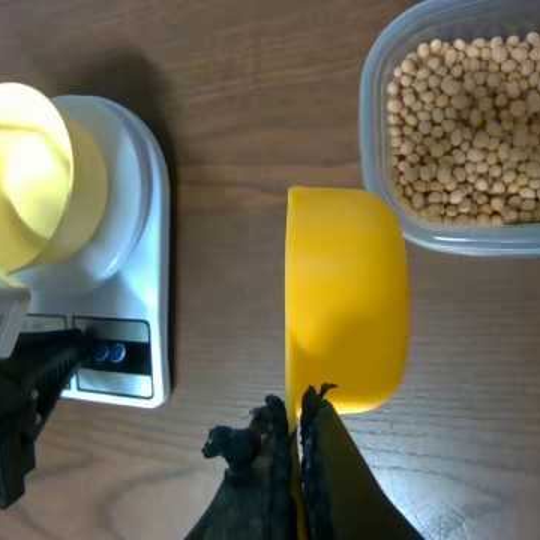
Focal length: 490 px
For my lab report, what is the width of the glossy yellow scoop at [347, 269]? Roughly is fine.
about 3 cm
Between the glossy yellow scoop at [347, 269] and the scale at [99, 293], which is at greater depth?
the scale
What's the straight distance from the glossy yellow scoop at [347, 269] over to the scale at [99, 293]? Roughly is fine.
about 27 cm
